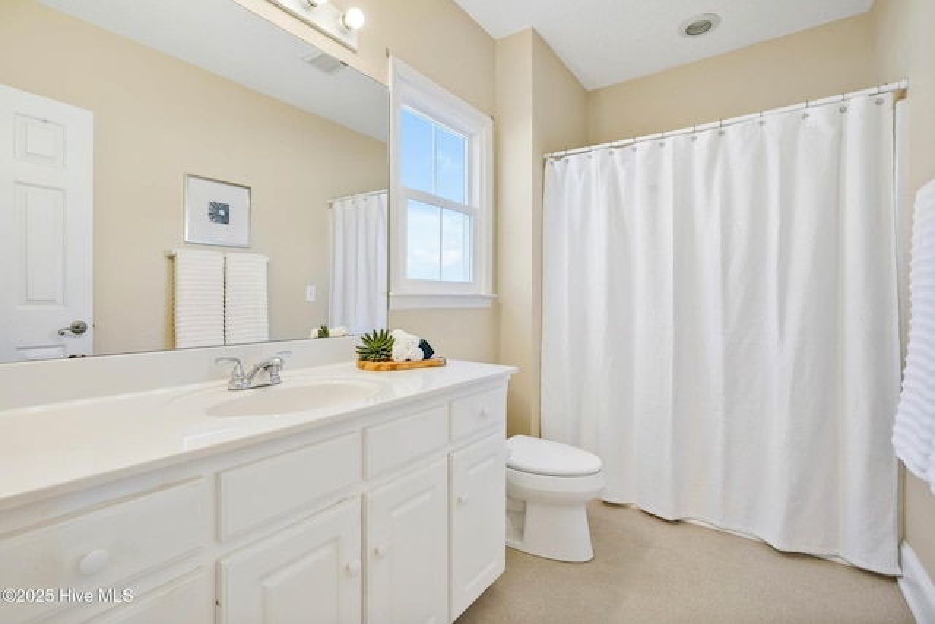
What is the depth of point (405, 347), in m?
1.567
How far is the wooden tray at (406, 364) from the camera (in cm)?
151.3
